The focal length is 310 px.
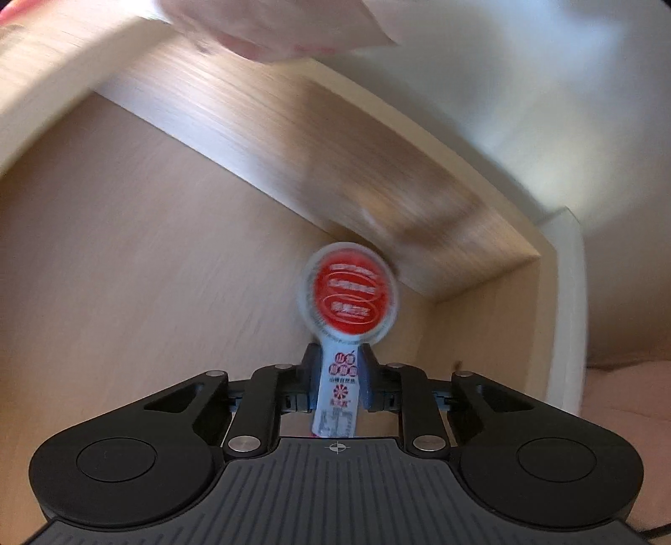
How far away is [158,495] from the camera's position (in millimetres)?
43

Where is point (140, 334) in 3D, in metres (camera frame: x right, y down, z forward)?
(-0.127, 0.033, 0.183)

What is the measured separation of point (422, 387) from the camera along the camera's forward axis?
89 millimetres

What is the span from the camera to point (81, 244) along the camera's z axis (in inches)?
7.08

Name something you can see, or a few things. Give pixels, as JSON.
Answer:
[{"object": "wrapped lollipop", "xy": [350, 294]}, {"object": "drawer", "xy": [126, 252]}]

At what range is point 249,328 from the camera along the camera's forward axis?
212 millimetres

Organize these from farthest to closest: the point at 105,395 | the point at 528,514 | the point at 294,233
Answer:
the point at 294,233, the point at 105,395, the point at 528,514

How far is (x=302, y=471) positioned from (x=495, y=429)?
0.045 meters

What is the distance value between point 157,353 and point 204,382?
0.122m

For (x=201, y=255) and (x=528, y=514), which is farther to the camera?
(x=201, y=255)

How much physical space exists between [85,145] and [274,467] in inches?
10.98

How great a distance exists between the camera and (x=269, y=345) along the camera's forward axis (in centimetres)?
21.4

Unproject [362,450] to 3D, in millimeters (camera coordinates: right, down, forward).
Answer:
(6, 35, 62)

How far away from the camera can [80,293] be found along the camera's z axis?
0.171 m

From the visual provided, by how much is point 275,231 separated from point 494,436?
205 millimetres

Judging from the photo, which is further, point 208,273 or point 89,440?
point 208,273

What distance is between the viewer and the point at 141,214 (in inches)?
7.88

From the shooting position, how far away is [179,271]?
203 mm
